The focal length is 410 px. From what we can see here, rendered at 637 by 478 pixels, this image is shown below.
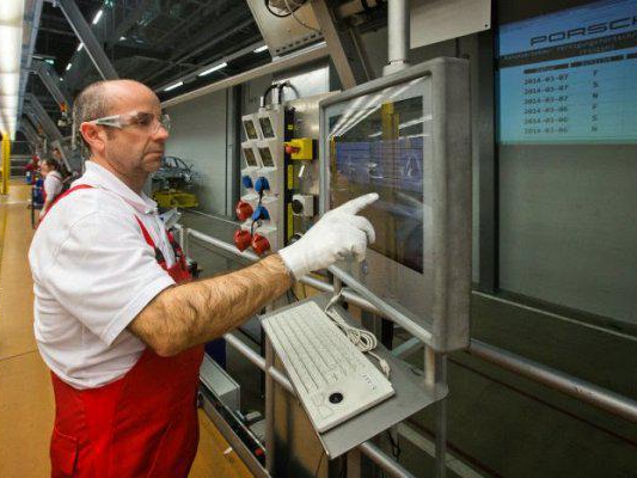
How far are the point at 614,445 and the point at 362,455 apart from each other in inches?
68.9

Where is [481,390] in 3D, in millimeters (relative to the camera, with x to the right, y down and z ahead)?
(1038, 968, 2668)

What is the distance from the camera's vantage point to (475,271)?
15.0ft

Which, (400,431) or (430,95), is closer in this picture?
(430,95)

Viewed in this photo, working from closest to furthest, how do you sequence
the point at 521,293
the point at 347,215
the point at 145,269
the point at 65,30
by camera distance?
the point at 145,269 < the point at 347,215 < the point at 521,293 < the point at 65,30

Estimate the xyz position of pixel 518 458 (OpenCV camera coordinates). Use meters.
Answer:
(0.99, 1.09, 2.07)

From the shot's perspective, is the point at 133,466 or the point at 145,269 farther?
the point at 133,466

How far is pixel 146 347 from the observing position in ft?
3.54

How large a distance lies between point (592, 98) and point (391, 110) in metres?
3.44

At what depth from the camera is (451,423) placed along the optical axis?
2.34m

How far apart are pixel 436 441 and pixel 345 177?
0.73 metres

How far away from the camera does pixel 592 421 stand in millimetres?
2370

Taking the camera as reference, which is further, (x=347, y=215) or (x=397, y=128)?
(x=347, y=215)

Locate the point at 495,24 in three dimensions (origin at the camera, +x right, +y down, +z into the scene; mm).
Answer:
(1706, -2074, 4035)

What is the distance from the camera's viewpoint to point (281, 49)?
2059 mm

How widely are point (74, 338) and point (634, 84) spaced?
4.02m

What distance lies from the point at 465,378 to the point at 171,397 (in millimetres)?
2209

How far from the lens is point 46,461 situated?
1.98 m

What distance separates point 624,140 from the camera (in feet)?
11.1

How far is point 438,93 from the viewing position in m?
0.70

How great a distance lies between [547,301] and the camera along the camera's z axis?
161 inches

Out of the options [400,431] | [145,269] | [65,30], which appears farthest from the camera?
[65,30]

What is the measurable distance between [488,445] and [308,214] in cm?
154
